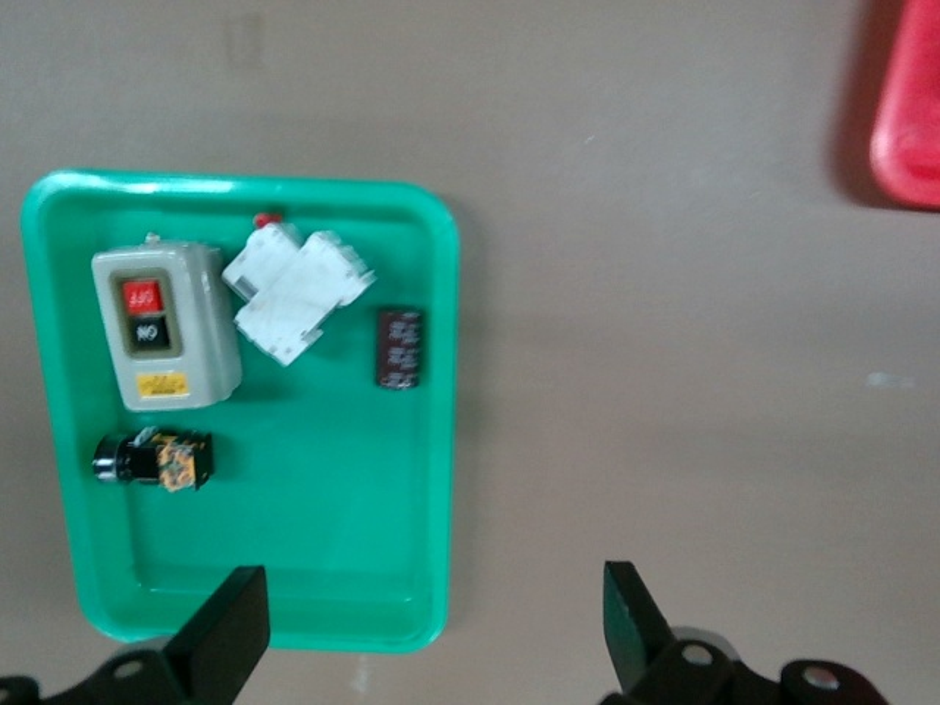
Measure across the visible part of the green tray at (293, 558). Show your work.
True span ≈ 26.4 cm
Edge pixels: (48, 404), (454, 419)
Span in pixels = sqrt((454 - 48)^2 + (419 - 404)^2) = 406 px
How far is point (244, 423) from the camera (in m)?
0.401
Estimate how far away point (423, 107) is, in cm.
34.6
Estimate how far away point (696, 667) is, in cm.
9.9
